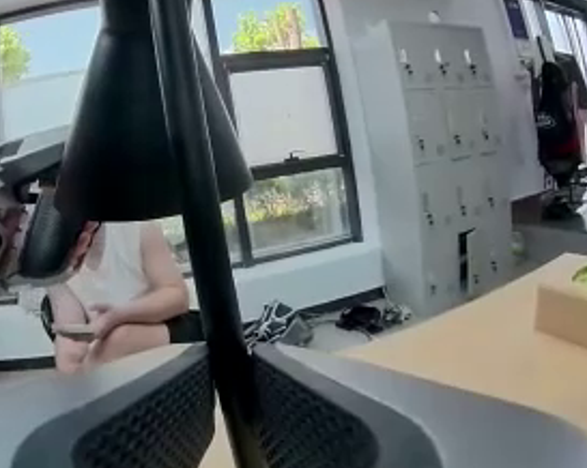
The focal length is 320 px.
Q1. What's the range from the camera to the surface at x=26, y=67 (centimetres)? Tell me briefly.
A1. From the viewpoint of this photo, the surface at x=26, y=67 is 161.4 cm away.

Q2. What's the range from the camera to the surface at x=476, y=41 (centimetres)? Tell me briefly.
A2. From the viewpoint of this photo, the surface at x=476, y=41 is 192.0 cm away.

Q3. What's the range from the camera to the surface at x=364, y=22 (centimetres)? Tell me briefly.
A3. From the viewpoint of this photo, the surface at x=364, y=22 is 208.6 cm away.

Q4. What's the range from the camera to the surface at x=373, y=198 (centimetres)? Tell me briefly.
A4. From the viewpoint of this photo, the surface at x=373, y=198 is 237.6 cm away.

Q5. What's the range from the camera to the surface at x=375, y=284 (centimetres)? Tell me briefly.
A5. From the viewpoint of this photo, the surface at x=375, y=284 is 240.5 cm away.

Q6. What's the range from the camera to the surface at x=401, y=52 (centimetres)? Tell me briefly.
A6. From the viewpoint of this photo, the surface at x=401, y=52 is 172.5 cm away.

